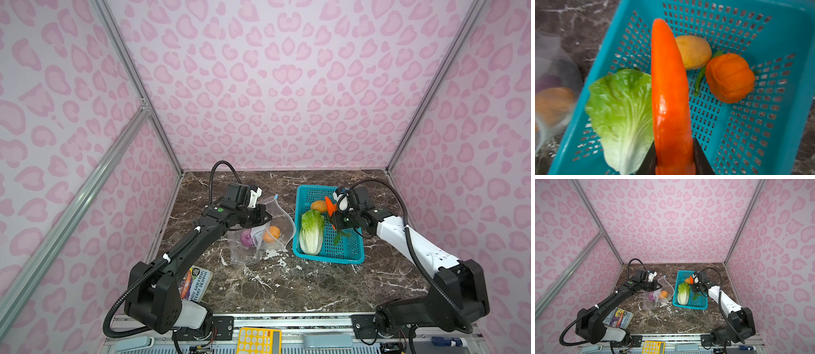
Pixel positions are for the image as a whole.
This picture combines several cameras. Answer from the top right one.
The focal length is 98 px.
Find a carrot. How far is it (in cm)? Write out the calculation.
Pixel: (670, 90)
Edges: (651, 97), (688, 95)
Size in pixels = √((688 − 651)² + (97 − 95)²) = 37 px
True size ≈ 2.7 cm
Depth = focal length × true size / size in pixels = 98 × 2.7 / 37 = 7.2 cm
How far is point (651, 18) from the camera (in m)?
0.20
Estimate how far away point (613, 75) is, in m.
0.12
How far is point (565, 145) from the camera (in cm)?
14.4
